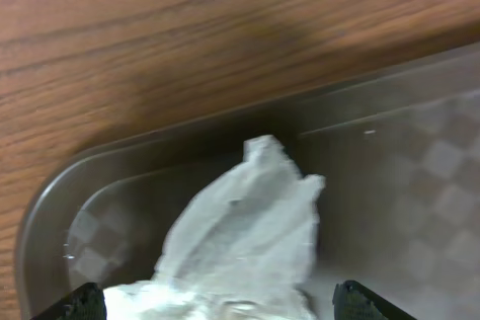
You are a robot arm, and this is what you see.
The distance from the fingertips to the white tissue is 1.9 cm.
